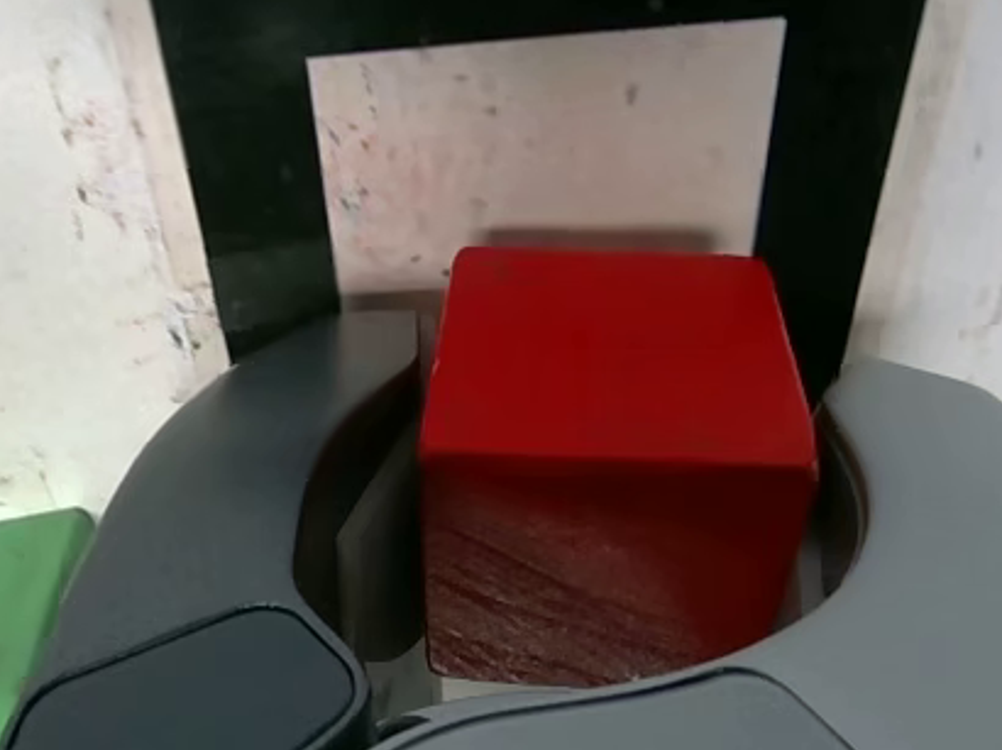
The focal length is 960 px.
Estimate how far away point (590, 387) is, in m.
0.100
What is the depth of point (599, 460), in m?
0.092
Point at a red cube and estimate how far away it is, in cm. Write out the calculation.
Pixel: (619, 460)
Edge pixels: (422, 461), (815, 478)
Size in pixels = sqrt((815 - 422)**2 + (478 - 461)**2) = 393 px
True size ~ 3.7 cm
Distance = focal length * true size / size in pixels = 960 * 3.7 / 393 = 9.0 cm
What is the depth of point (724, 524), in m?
0.094
